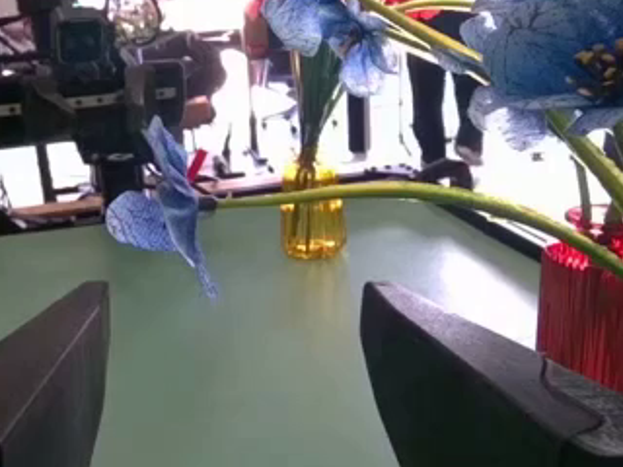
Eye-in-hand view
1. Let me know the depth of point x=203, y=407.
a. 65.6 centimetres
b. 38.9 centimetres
b
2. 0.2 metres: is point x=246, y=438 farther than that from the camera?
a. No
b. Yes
b
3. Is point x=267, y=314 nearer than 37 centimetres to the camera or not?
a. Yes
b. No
b
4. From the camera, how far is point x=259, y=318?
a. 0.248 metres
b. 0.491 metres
b
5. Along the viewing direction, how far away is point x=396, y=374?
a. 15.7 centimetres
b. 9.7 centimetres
b
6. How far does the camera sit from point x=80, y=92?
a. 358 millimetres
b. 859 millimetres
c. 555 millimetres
c
